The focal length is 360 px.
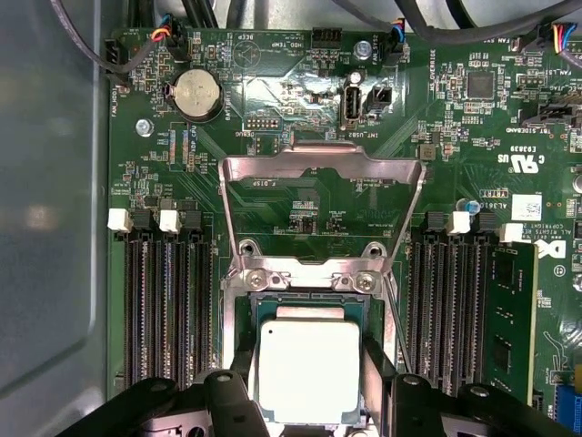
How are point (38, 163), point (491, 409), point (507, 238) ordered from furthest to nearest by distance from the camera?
point (507, 238) → point (38, 163) → point (491, 409)

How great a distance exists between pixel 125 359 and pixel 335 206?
11.7 cm

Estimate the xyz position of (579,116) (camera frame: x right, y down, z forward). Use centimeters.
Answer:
(12.9, -4.8, 15.9)

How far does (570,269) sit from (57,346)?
21.6cm

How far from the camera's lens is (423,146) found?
0.519ft

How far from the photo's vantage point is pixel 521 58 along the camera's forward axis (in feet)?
0.518

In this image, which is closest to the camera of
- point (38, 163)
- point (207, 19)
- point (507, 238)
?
point (38, 163)

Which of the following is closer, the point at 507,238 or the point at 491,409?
the point at 491,409

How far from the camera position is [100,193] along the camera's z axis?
158mm

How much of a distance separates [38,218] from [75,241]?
22 mm

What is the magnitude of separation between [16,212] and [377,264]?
134mm

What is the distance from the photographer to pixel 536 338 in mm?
162

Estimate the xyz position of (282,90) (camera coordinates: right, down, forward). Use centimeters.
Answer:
(-0.3, -6.0, 15.9)

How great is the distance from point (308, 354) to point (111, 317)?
9.0 cm

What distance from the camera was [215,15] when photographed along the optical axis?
0.174m

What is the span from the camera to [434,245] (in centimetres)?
15.5

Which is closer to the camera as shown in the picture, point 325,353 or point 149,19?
point 325,353

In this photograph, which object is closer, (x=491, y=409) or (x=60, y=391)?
(x=491, y=409)

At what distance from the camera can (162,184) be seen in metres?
0.161

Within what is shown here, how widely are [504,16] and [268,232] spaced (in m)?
0.153

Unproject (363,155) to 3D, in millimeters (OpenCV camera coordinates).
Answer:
(32, -30, 156)

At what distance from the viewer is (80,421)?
8.3 centimetres

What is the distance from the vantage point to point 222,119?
0.525 ft
